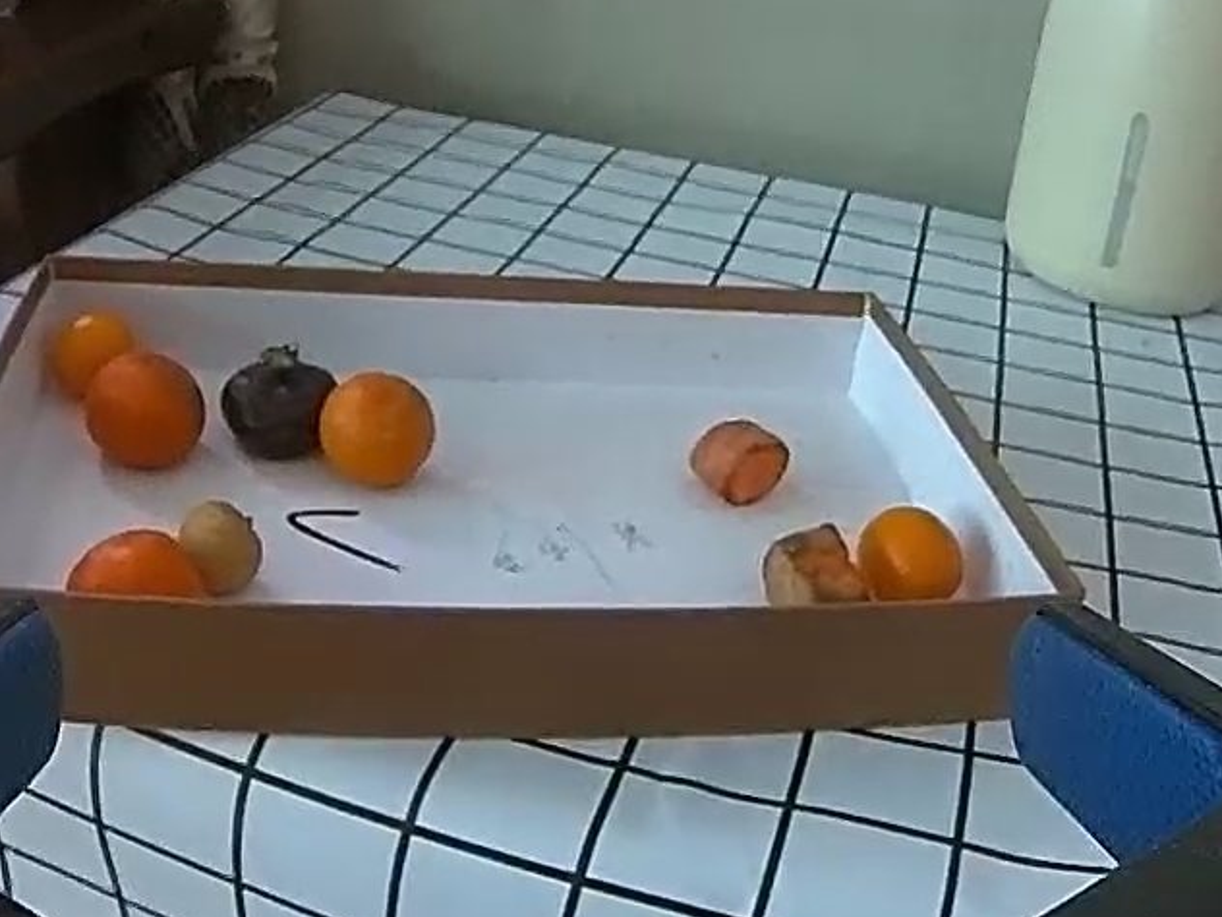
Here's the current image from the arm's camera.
If the image were rotated 180 degrees, which side would the cream thermos jug be on, left or right?
[A] right
[B] left
Answer:
B
If the cream thermos jug stays put and the orange at (138, 409) is nudged so they separate, which way is the orange at (138, 409) nudged, right or left, as the camera sees it?
[A] right
[B] left
Answer:
B
Suppose the small tan fruit at (225, 548) gets nudged to the right in the picture; would it end up more centred?
[A] yes
[B] no
Answer:
A
